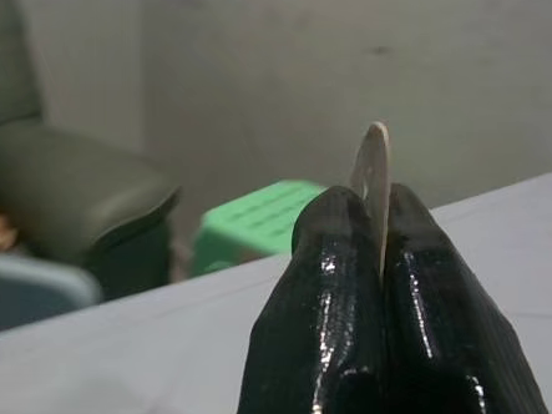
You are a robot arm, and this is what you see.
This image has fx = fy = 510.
Taking depth into account, the surface at x=26, y=218 and the surface at x=308, y=213 are 96.7 centimetres apart.
Seen from the camera, the surface at x=26, y=218 lies at a depth of 94.4 centimetres.
distance from the surface at x=280, y=198 to the surface at x=285, y=201 is roughly 1.0 centimetres
